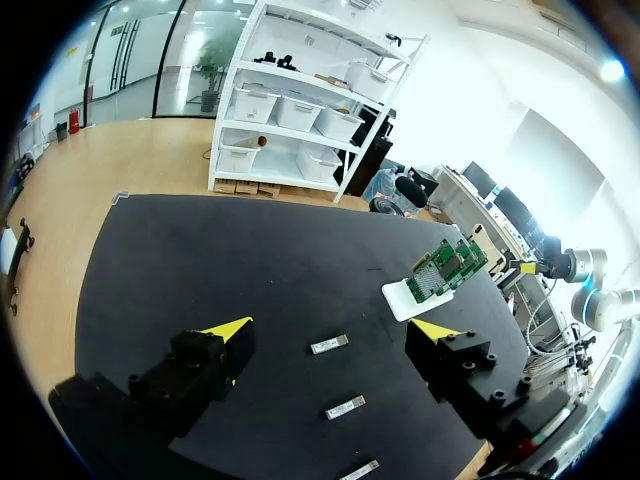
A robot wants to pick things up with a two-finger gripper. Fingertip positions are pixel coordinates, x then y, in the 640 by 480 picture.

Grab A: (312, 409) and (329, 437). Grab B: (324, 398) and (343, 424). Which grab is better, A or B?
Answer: B

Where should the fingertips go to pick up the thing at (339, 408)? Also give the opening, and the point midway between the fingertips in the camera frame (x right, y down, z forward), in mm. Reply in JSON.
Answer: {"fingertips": [[315, 421], [368, 393]], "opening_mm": 89, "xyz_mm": [19, 213, 215]}

